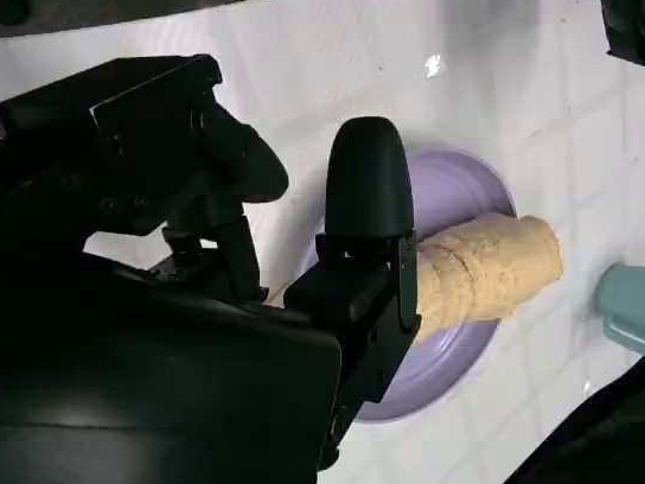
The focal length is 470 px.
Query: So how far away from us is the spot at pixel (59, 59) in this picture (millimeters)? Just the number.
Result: 213
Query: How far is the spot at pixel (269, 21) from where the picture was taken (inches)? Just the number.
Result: 9.9
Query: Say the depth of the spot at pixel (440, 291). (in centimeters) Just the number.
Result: 29.5
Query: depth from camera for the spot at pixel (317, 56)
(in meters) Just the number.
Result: 0.269
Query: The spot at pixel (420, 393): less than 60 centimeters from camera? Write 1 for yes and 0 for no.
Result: 1
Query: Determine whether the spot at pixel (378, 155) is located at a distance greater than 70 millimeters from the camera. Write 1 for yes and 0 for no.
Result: 1
